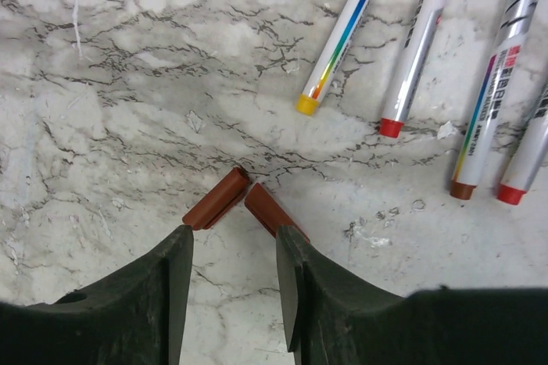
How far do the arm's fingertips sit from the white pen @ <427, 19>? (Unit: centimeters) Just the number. 12.1
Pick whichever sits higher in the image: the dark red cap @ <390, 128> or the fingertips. the dark red cap @ <390, 128>
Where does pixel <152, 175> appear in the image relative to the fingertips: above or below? above
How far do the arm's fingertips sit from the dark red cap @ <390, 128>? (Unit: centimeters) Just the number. 8.4
